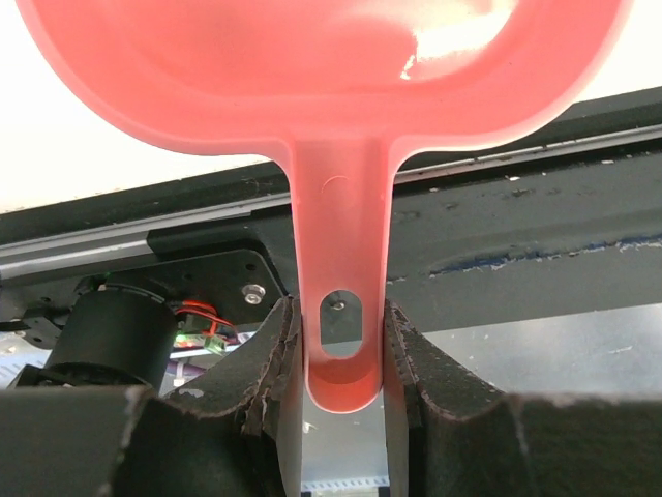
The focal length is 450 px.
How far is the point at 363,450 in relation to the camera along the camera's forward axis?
50.9cm

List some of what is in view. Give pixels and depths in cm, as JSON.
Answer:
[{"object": "pink dustpan", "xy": [323, 63], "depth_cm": 12.8}]

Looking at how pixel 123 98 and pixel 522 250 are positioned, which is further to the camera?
pixel 522 250

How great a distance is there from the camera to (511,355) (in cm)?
34.1

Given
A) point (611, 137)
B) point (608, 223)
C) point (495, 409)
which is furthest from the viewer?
point (608, 223)

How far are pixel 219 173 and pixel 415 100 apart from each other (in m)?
0.147

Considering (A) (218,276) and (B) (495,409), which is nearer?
(B) (495,409)

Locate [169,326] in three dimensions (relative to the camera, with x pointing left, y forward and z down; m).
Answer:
(0.106, 0.299, 0.051)

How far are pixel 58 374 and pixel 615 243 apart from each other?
0.315 metres

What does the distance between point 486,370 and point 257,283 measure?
20.8 cm

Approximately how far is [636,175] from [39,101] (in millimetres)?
280

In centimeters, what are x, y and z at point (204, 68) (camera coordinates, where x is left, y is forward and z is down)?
(3.5, 12.7, -5.0)

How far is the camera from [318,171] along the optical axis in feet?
0.374

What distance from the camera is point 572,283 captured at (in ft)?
0.897

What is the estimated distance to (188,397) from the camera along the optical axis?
0.069 meters

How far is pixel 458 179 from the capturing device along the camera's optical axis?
9.01 inches

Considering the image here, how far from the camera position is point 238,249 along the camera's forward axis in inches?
10.09

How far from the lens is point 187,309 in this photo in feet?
0.945
